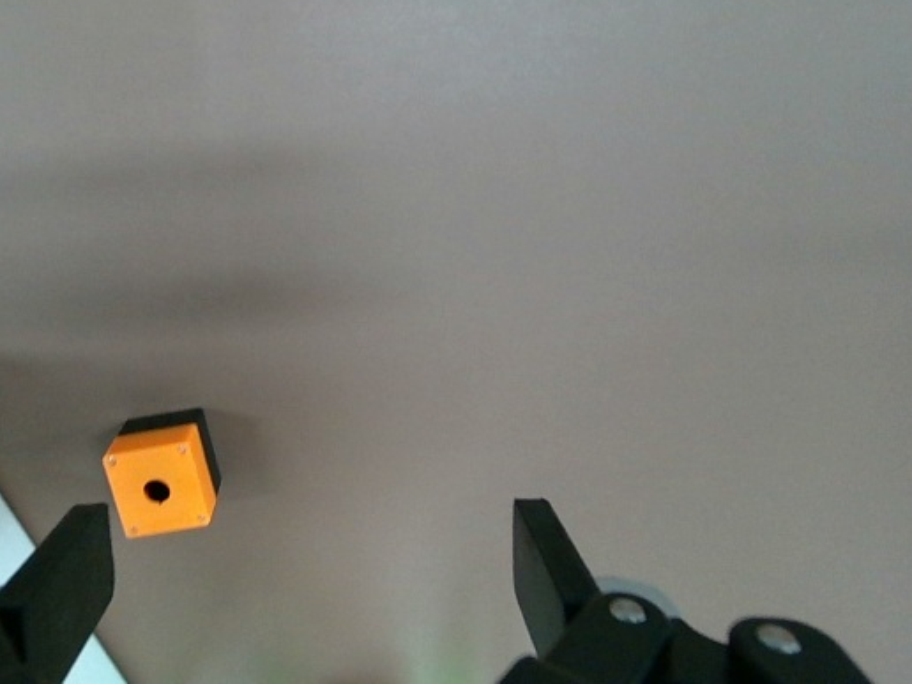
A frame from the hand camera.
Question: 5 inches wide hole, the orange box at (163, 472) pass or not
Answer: yep

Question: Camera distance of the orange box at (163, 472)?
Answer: The depth is 55.5 centimetres.

